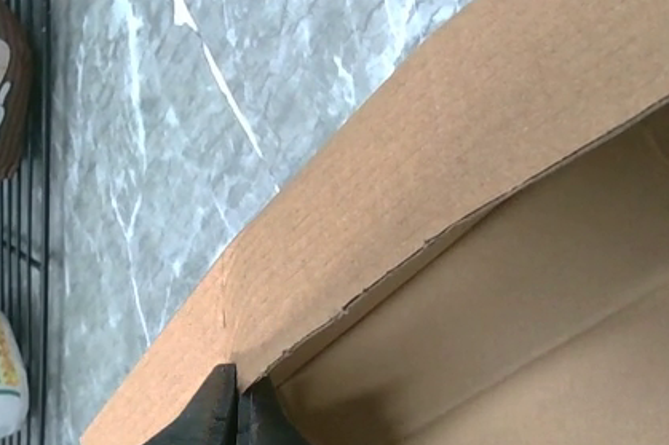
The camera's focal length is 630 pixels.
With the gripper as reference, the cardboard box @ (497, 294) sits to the right.
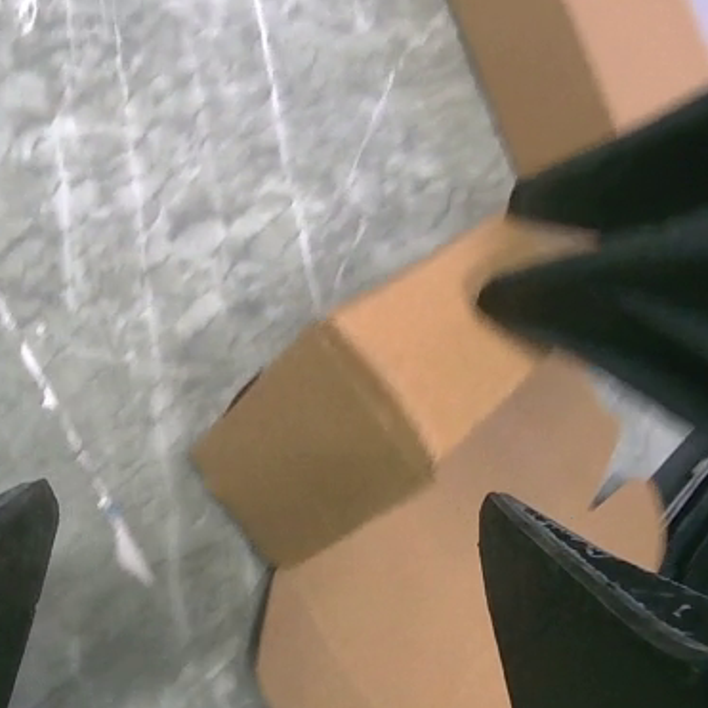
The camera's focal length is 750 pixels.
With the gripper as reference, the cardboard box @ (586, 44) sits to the right.
